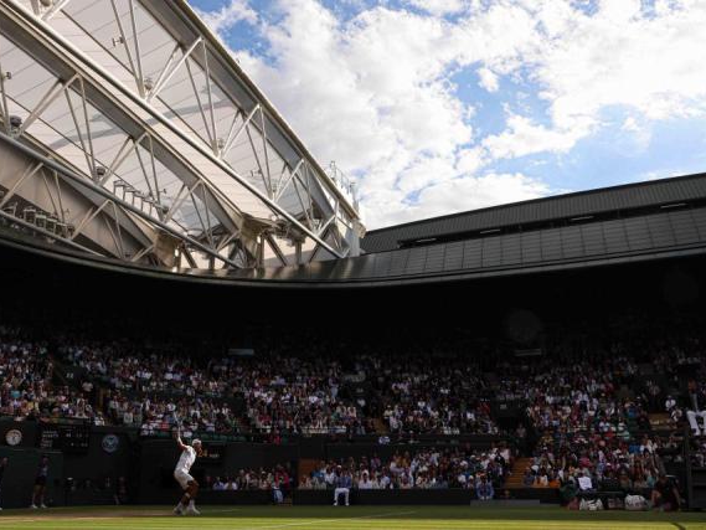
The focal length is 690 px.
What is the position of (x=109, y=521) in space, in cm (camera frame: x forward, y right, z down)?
(1250, -447, 472)

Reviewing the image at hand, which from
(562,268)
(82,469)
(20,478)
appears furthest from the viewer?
(562,268)

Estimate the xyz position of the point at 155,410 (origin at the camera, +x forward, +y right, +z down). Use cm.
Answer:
(3085, -891, 656)

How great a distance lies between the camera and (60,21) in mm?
21937

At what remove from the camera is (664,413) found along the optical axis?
32.0 m

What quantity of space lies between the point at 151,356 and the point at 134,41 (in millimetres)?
20513

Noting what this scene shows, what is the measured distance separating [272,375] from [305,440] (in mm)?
8641

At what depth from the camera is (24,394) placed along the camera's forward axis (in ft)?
89.0

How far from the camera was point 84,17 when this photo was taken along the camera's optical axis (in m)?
21.9

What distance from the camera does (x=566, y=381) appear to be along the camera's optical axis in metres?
35.6

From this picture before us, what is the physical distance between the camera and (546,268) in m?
33.5

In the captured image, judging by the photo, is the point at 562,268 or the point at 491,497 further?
the point at 562,268

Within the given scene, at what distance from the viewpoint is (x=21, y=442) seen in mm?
24370

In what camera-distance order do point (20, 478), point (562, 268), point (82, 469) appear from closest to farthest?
point (20, 478), point (82, 469), point (562, 268)

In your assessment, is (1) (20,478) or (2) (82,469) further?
(2) (82,469)

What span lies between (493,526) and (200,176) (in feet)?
75.4

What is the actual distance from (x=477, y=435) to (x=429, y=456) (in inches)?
105

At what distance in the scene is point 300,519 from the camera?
44.2 feet

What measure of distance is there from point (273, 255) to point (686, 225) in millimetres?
21667

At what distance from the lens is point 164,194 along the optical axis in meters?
33.6

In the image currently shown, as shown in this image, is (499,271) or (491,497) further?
(499,271)

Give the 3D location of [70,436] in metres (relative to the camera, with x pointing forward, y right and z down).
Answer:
(25.93, -10.81, 6.55)

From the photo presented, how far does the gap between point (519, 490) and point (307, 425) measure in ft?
37.5
